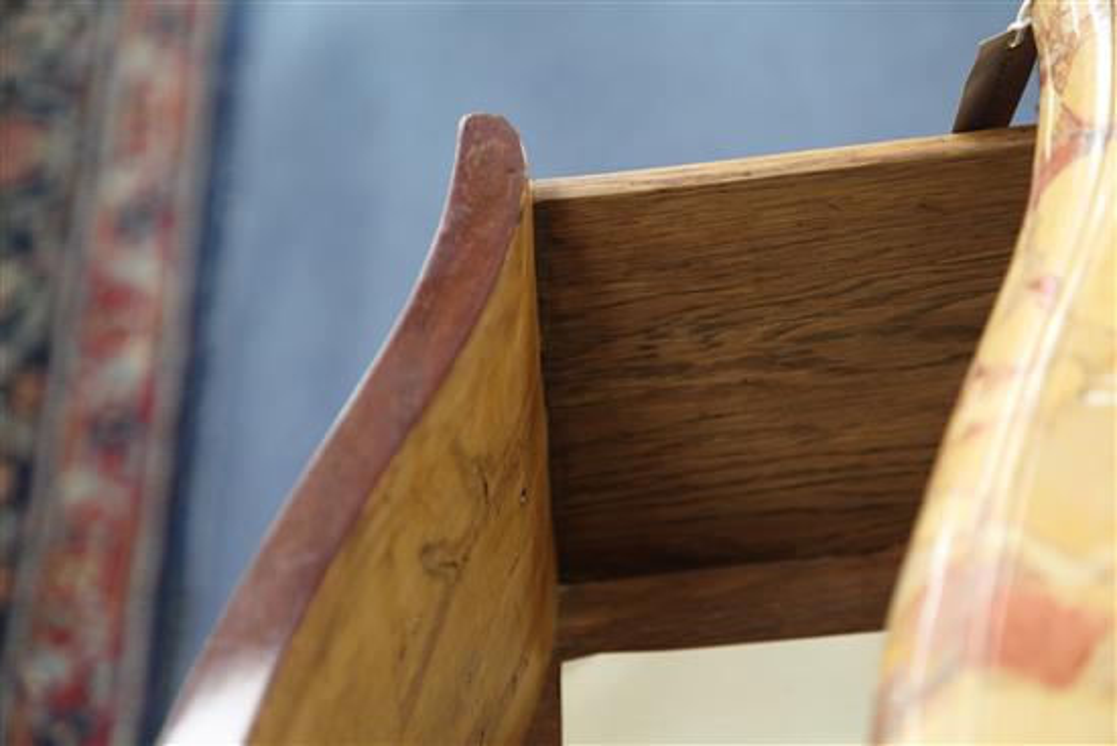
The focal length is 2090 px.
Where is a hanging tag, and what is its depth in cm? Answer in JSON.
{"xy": [998, 78], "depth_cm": 67.3}
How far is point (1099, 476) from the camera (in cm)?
46.7
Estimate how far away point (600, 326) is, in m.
0.69
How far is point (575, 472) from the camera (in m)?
0.74
